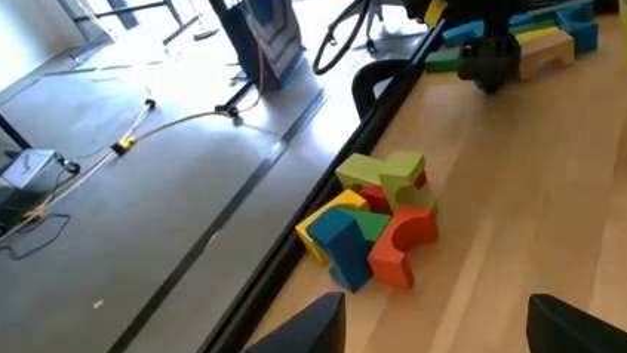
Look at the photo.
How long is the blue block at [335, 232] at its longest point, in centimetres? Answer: ~6.5 cm
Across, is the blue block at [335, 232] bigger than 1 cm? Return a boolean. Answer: True
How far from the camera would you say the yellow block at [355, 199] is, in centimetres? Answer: ~42.3 cm
